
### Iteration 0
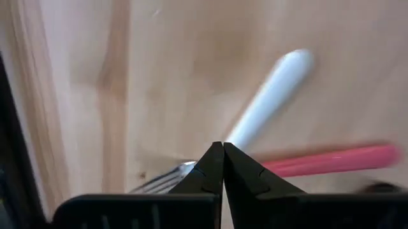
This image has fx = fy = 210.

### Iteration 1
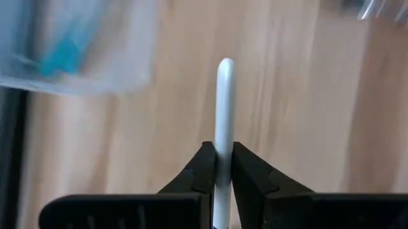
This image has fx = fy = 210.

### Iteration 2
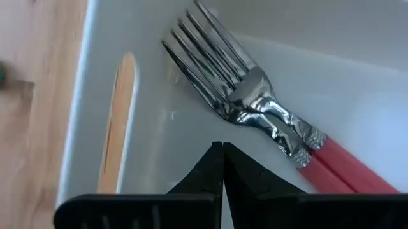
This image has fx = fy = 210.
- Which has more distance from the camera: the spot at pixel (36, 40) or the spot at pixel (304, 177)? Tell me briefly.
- Probably the spot at pixel (304, 177).
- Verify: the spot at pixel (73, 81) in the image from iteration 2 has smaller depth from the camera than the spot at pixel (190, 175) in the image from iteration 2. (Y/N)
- N
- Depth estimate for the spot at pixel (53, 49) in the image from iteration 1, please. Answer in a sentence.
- It's 201 mm away.
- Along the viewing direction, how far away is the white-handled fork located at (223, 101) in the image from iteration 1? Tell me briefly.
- 91 mm.
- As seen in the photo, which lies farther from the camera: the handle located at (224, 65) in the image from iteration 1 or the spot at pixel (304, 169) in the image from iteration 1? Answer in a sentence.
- The farther one is the spot at pixel (304, 169) in the image from iteration 1.
